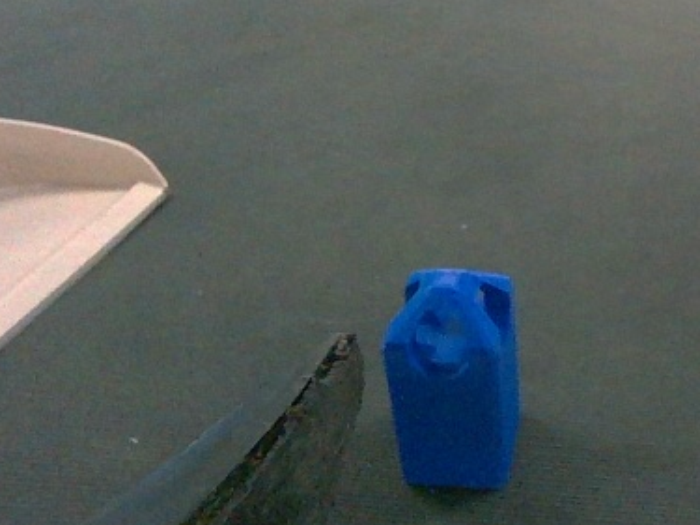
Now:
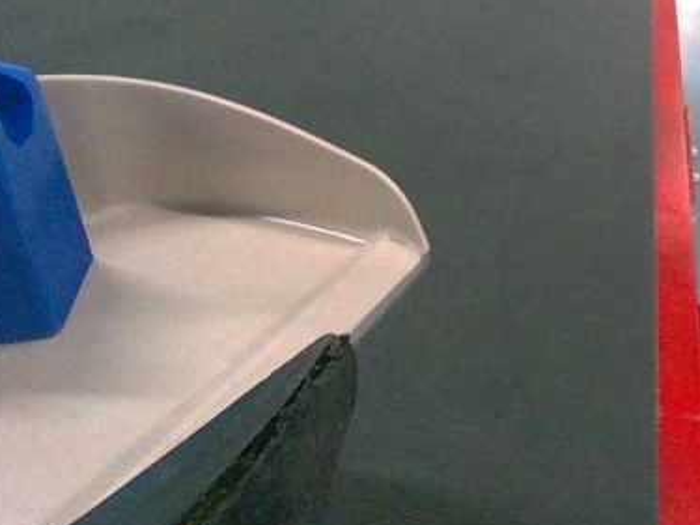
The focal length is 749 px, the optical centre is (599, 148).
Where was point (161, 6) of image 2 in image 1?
[273, 43]
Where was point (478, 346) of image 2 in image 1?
[625, 280]
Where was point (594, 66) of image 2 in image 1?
[682, 58]
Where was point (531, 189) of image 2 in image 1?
[645, 156]
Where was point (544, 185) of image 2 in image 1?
[657, 152]
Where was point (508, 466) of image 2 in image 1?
[677, 374]
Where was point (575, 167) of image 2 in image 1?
[684, 136]
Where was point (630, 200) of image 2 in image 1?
out of view
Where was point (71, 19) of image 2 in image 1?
[197, 58]
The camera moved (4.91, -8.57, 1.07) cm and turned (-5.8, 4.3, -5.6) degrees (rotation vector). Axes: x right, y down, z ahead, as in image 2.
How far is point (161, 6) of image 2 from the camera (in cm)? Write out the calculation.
Same point in image 1: (273, 43)
Lens distortion: small
Corrected for the turn = (273, 43) rotated by (5.8, -4.3, 5.6) degrees = (212, -77)
Shift in y = -77 − 6 = -83 px
Pixels from centre = -77 − 148 = -225 px
Depth = (focal length × move down − pixels from centre × move ahead) ÷ shift = (749 × (-8.57) − (-225) × 1.07) ÷ (-83) = (-6418.93 − (-240.75)) ÷ (-83) = -6178.18 ÷ (-83) = 74.4 cm
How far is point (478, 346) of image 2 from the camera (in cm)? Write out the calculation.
Same point in image 1: (625, 280)
Lens distortion: small
Corrected for the turn = (625, 280) rotated by (5.8, -4.3, 5.6) degrees = (560, 202)
Shift in y = 202 − 346 = -144 px
Pixels from centre = 202 − 148 = 54 px
Depth = (focal length × move down − pixels from centre × move ahead) ÷ shift = (749 × (-8.57) − 54 × 1.07) ÷ (-144) = (-6418.93 − 57.78) ÷ (-144) = -6476.71 ÷ (-144) = 45.0 cm
